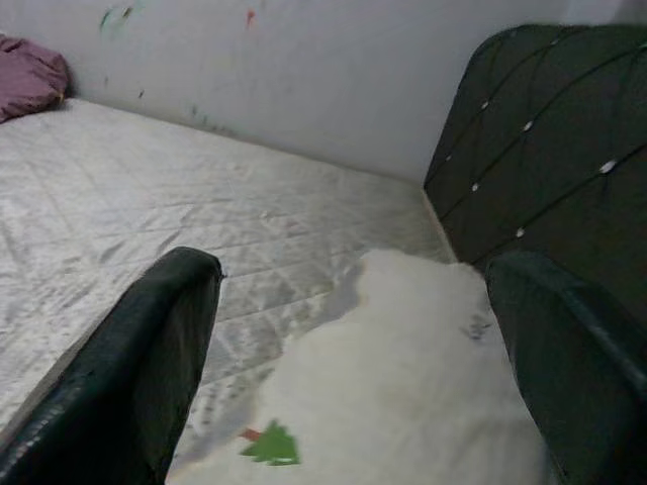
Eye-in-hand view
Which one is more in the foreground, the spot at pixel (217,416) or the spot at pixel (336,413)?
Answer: The spot at pixel (336,413).
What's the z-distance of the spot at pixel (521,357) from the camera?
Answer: 9.0 cm.
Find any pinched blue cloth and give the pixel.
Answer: Not found.
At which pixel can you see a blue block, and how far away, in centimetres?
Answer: No blue block in this image.
